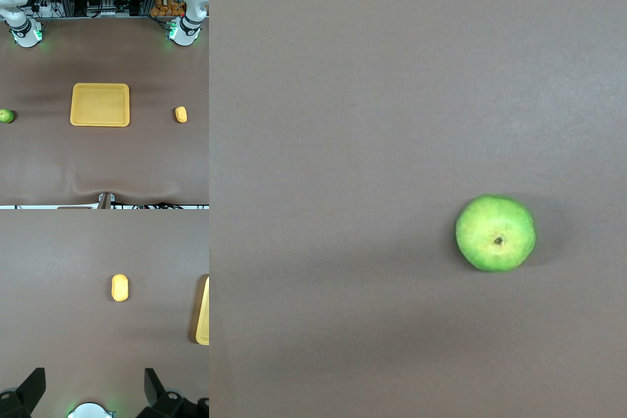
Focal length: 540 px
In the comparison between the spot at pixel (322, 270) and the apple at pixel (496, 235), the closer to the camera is the apple at pixel (496, 235).
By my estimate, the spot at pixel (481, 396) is 0.589 metres from the camera.
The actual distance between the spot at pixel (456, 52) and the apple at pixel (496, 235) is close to 0.195 metres.
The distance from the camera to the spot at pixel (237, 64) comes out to 0.597 metres.
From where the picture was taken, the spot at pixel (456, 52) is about 0.562 metres away.
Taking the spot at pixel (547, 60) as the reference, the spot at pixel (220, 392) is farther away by 0.084 metres.
